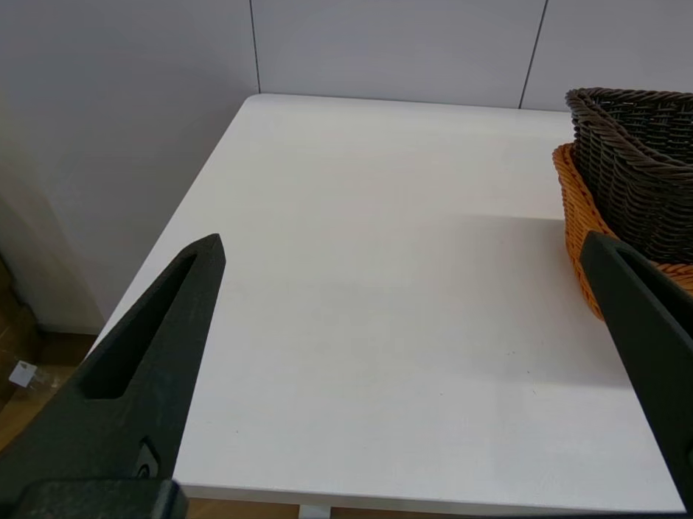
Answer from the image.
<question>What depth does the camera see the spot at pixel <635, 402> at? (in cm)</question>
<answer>~32.8 cm</answer>
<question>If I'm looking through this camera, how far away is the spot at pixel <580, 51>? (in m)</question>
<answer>~0.651 m</answer>
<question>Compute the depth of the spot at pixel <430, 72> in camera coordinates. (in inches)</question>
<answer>~27.2 in</answer>
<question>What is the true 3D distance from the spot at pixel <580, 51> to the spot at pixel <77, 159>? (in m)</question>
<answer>~0.800 m</answer>
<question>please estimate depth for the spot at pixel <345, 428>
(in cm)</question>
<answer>~31.2 cm</answer>
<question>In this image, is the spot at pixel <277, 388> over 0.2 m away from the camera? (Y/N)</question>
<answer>Y</answer>
